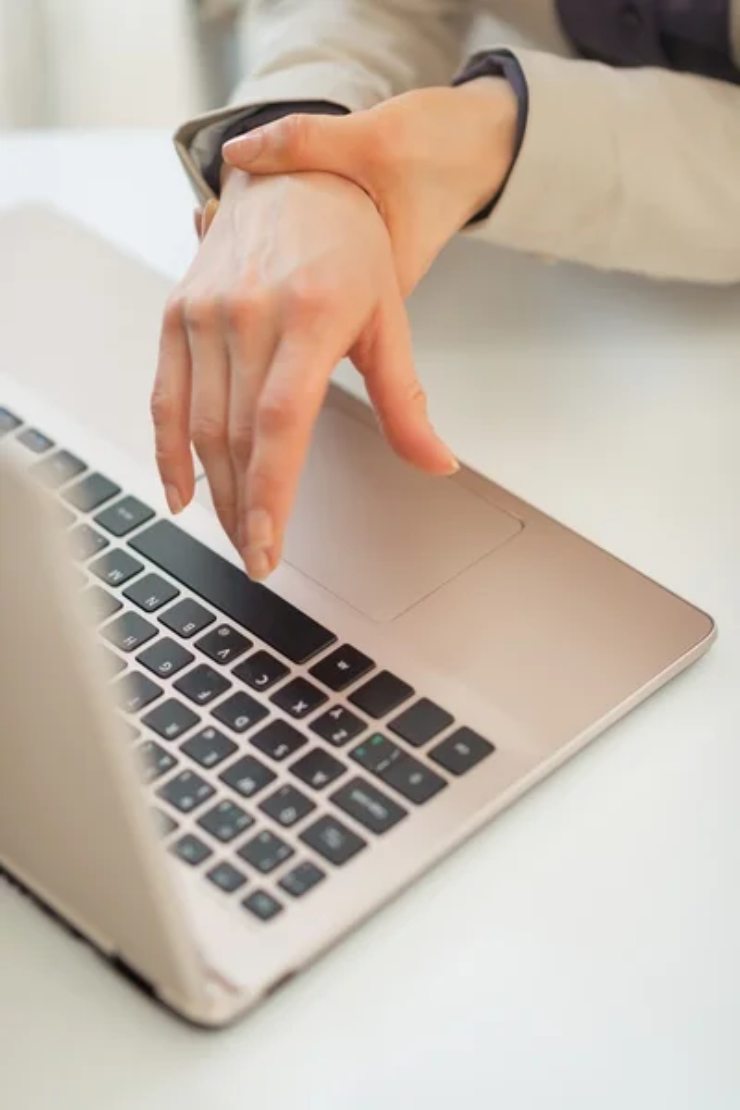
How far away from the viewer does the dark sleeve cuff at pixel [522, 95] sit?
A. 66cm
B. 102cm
B. 102cm
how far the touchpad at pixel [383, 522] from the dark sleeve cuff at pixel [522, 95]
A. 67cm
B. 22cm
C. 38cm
B. 22cm
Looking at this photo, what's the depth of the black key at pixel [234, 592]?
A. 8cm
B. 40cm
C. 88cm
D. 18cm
C. 88cm
